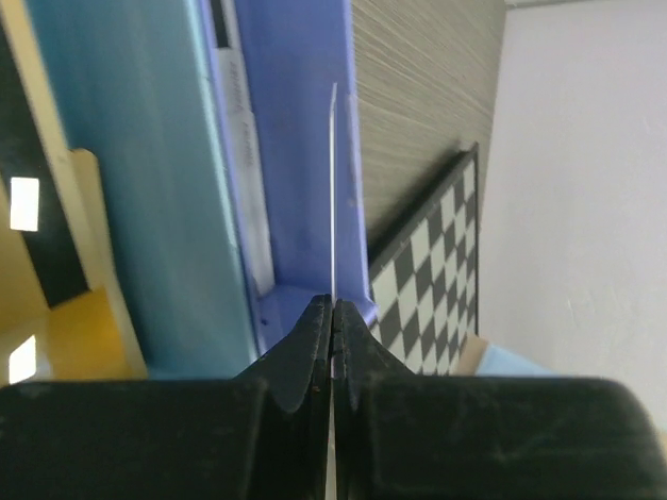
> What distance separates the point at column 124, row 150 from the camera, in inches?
Roughly 5.4in.
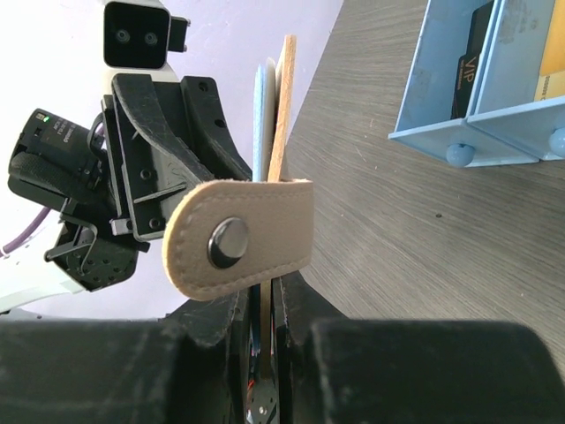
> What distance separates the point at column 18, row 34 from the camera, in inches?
Roughly 23.0in.
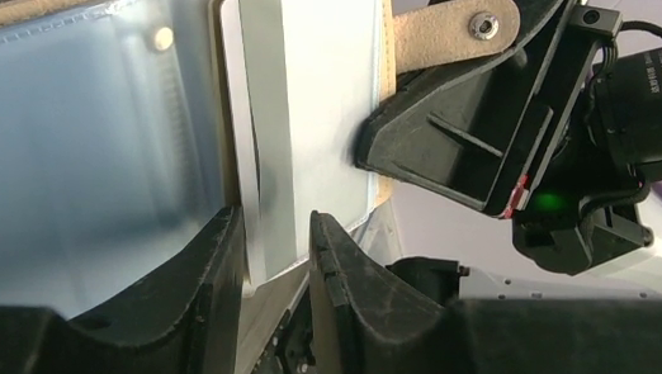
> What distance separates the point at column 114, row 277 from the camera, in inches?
Roughly 5.1in.
